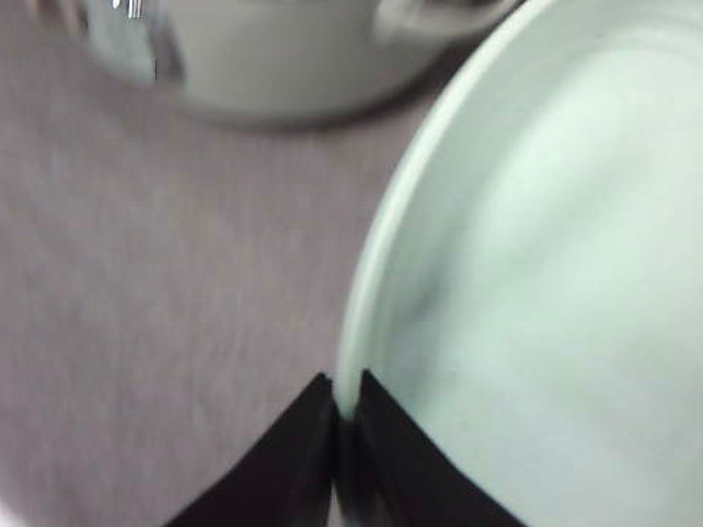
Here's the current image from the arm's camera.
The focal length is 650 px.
Prompt: Depth reading at pixel [68, 106]?
Response: 37.1 cm

Prompt: How far does pixel [355, 43] sit from pixel [206, 341]?
Response: 16.7 cm

Prompt: Depth estimate for pixel [265, 445], please.
Response: 8.7 cm

Prompt: I'd like the distance from the camera to pixel [143, 119].
Response: 37.3 cm

Prompt: What depth does the camera see pixel [650, 356] at?
Response: 16.8 cm

Prompt: Which is nearest the camera out of pixel [206, 341] and pixel [276, 19]?
Response: Pixel [276, 19]

Prompt: How far is pixel [143, 119] from pixel [68, 106]?
Response: 4.3 cm

Prompt: How far from pixel [276, 19] is pixel [265, 445]?
Response: 22.3 cm

